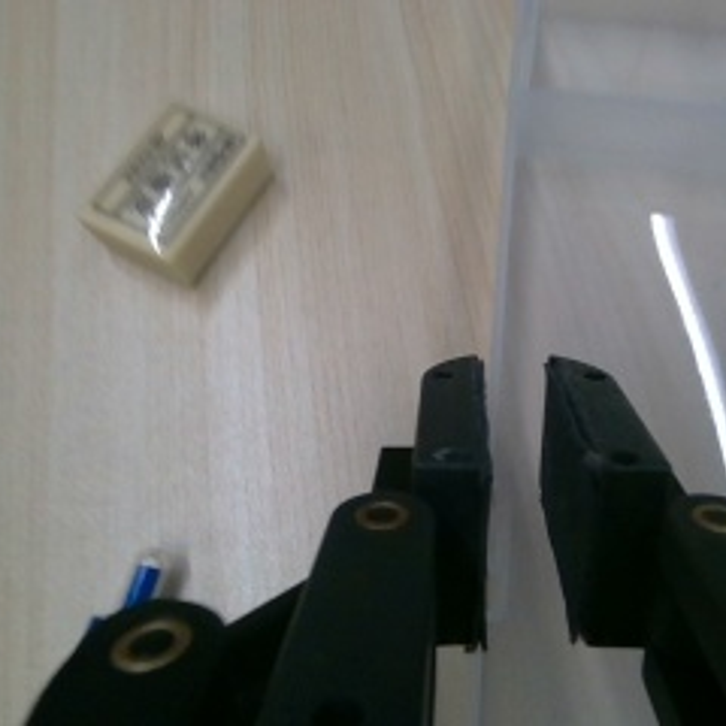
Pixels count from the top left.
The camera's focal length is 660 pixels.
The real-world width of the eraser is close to 23 millimetres.
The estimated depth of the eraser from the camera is 125 millimetres.
